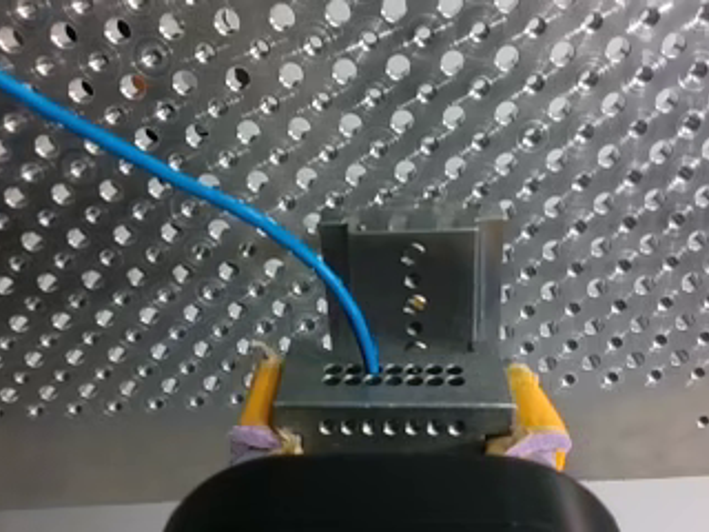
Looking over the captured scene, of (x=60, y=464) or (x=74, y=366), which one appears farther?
(x=60, y=464)

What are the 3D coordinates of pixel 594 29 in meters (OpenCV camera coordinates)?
(0.086, -0.084, 0.238)

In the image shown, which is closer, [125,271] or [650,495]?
[125,271]

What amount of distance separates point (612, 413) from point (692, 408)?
1.49 inches

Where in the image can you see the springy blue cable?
(136,156)

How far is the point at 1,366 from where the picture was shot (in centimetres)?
32.3

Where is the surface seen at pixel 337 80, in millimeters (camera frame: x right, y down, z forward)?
(-6, -69, 252)

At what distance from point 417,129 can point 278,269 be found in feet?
0.28

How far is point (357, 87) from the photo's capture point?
0.25 meters

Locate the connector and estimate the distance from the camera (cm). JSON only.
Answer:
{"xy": [391, 417], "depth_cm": 12.0}

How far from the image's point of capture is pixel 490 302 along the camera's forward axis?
0.14 meters

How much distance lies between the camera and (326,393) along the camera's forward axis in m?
0.12

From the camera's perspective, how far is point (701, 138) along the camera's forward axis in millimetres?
253

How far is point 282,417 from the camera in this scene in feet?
0.40

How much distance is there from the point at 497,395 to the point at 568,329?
192 mm

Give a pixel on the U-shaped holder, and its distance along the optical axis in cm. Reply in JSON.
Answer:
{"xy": [410, 275], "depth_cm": 14.0}

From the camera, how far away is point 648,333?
0.30m

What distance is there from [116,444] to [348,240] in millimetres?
257

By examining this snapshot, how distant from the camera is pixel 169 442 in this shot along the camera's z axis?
342 mm
